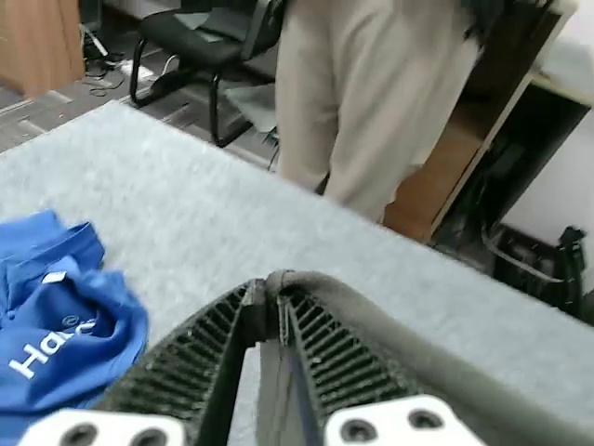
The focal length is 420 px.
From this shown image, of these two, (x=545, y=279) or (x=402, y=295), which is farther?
(x=545, y=279)

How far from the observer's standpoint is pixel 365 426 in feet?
0.24

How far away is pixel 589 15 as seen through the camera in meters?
1.25

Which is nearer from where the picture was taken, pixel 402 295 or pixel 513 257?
pixel 402 295

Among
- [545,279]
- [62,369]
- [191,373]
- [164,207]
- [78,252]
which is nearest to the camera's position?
[191,373]

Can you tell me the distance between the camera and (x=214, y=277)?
0.48m

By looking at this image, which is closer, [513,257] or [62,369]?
[62,369]

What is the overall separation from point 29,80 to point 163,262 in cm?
177.4

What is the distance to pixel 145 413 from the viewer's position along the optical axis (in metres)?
0.08

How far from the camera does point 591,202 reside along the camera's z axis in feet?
4.47

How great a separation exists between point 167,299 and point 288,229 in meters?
0.18

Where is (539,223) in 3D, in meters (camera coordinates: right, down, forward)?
(0.831, 0.001, 1.476)

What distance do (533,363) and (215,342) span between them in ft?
1.49

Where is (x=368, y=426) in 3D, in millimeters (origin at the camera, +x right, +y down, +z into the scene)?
(12, 34, 73)

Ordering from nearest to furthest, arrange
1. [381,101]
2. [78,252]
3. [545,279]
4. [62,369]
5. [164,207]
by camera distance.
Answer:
[62,369], [78,252], [164,207], [381,101], [545,279]

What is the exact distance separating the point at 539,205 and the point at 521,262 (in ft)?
0.65

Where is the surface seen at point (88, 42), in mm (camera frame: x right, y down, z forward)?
(-1063, -923, 2136)

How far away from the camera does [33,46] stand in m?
1.74

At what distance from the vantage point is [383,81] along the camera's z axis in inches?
27.11

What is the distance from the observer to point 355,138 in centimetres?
78.1

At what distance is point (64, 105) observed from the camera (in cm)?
186.1

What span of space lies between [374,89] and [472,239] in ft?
3.47

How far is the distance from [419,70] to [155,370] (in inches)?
26.62
